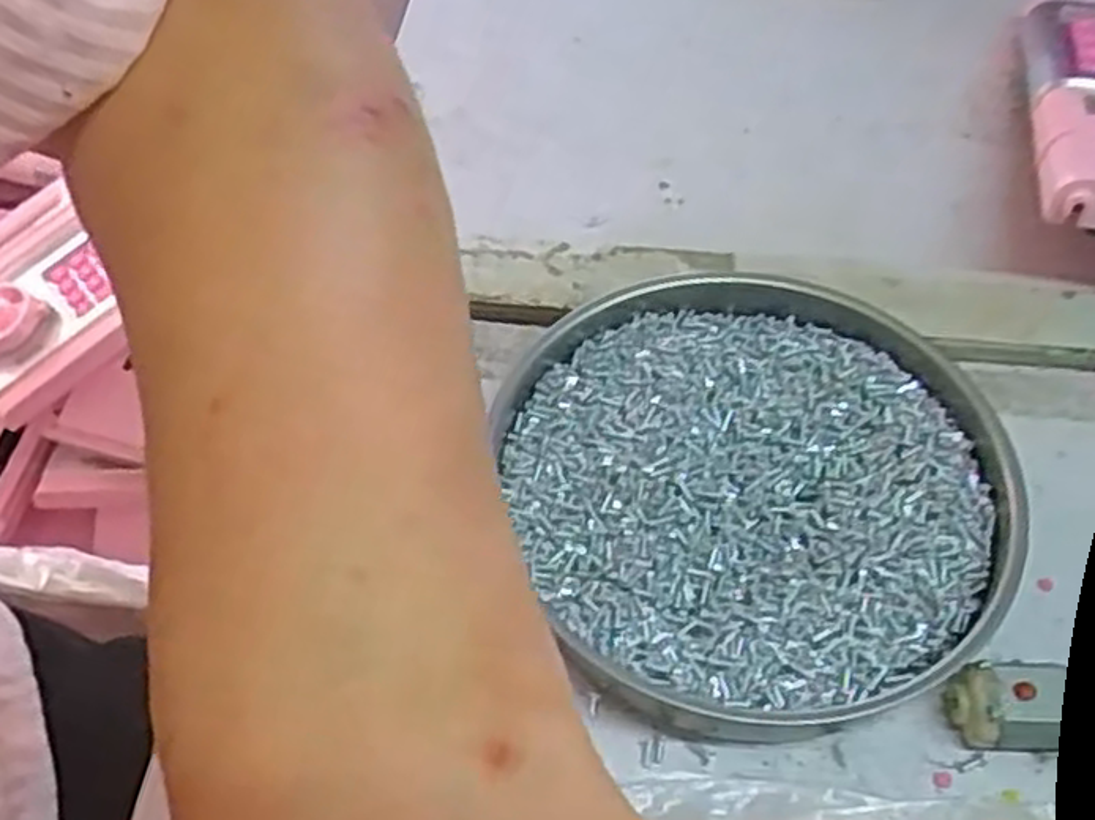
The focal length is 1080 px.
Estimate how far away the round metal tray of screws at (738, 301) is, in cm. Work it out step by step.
Opposite edges: (494, 445), (1013, 445)
True size ~ 14.0 cm
Apparent size = 1013 - 494 = 519 px
Distance = focal length * true size / apparent size = 1080 * 14.0 / 519 = 29.1 cm
